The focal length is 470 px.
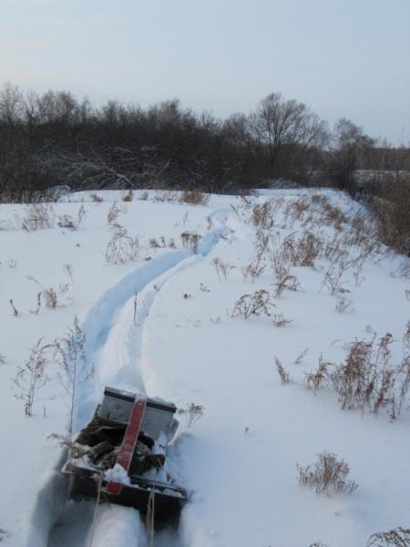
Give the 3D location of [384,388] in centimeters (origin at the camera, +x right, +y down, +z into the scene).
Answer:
(123, 79, 319)

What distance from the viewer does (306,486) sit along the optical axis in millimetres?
2479

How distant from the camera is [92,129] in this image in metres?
24.7

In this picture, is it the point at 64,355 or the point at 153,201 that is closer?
the point at 64,355

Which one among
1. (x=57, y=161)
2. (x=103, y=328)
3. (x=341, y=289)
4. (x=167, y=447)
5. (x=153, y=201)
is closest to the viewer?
(x=167, y=447)

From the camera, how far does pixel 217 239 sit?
9039 millimetres

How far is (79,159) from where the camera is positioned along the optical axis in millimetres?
22953

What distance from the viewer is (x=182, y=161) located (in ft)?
78.8

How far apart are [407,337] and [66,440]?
3.17 metres

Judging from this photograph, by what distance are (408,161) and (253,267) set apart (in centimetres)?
1000

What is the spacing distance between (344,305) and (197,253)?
3043 millimetres

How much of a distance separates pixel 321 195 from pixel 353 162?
1338 cm

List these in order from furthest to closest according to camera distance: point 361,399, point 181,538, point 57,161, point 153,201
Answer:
point 57,161
point 153,201
point 361,399
point 181,538

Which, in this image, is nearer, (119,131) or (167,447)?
(167,447)

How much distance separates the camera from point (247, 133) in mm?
34594

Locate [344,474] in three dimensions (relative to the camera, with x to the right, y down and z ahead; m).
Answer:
(0.72, 1.04, 2.41)

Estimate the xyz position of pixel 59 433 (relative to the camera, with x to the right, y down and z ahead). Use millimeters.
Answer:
(-869, 956, 2791)

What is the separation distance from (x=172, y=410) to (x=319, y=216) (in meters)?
9.65

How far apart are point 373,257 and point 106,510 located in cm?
833

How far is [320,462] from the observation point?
8.32ft

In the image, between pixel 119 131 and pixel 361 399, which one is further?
pixel 119 131

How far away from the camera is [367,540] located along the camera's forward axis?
2.11 m

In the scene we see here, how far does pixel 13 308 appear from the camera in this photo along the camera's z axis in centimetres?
462
